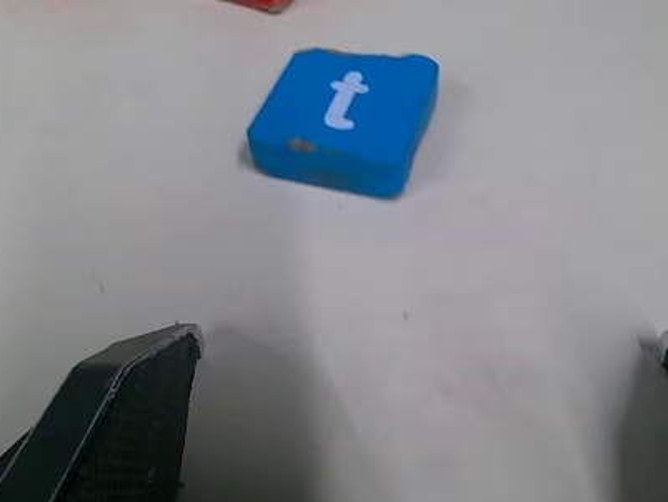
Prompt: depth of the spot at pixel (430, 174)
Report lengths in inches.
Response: 5.5in

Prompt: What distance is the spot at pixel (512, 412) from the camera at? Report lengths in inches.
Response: 4.0in

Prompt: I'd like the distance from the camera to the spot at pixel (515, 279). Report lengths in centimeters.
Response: 11.9cm

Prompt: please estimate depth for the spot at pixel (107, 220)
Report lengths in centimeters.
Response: 13.0cm

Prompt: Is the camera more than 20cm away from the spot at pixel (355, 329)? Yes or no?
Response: no

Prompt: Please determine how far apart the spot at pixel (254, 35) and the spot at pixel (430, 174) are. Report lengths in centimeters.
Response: 6.8cm

